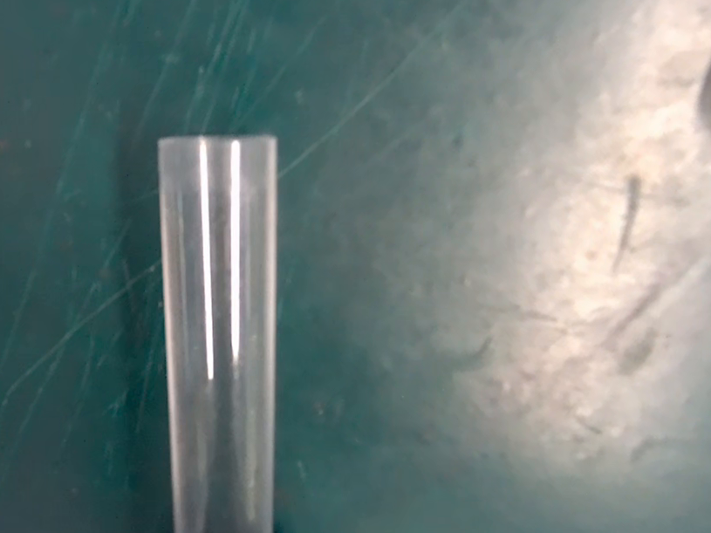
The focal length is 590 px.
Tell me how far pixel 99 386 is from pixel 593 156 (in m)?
0.075

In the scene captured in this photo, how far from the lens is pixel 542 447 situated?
0.319 ft

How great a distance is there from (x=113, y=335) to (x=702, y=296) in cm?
8.3

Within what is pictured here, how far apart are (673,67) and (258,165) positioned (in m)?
0.055

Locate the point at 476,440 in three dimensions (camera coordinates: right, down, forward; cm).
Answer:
(1.6, 2.4, 9.5)

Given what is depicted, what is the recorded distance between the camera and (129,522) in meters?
0.088

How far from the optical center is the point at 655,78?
86 millimetres

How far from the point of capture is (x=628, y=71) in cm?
8.5

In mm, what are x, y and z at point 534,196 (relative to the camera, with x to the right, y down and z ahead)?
(23, -9, 87)

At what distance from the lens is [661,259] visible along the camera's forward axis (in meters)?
0.093

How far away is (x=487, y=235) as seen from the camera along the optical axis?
8.7cm

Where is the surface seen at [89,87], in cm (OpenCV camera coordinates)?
(-3.5, -2.2, 7.1)

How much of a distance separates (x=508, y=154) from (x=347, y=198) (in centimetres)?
2.2

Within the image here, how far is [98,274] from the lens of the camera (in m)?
0.078

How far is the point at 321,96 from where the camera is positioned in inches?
3.06

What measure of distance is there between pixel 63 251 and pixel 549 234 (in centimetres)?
6.7

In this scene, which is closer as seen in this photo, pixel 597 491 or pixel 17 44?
pixel 17 44

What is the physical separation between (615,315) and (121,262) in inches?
2.75

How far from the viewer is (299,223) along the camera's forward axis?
82 millimetres
